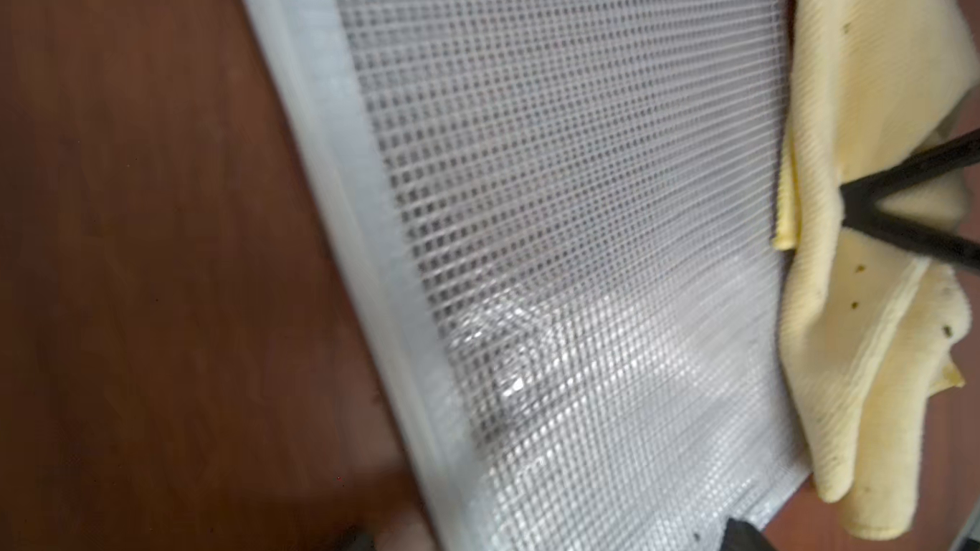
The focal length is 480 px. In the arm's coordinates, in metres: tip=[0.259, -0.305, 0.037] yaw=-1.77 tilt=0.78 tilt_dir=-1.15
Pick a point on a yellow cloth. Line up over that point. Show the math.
Yellow cloth: pixel (885, 57)
Where the gripper would land: (496, 481)
Gap right in the image ≈ 0.143 m
Gap up in the image ≈ 0.112 m
Image right, in the arm's axes = (cos(yaw), sin(yaw)) = (cos(-1.77), sin(-1.77)) = (-0.198, -0.980)
Image up, in the arm's axes = (-sin(yaw), cos(yaw)) = (0.980, -0.198)
Move = gap right · image right + gap up · image up = 0.143 · (-0.198, -0.980) + 0.112 · (0.980, -0.198) = (0.081, -0.162) m
New position = tip + move = (0.259, -0.305) + (0.081, -0.162) = (0.340, -0.467) m
Length of the move = √(0.081² + (-0.162)²) = 0.181 m
Lined up to begin with (within 0.02 m)? 0.181 ≥ 0.02, so no
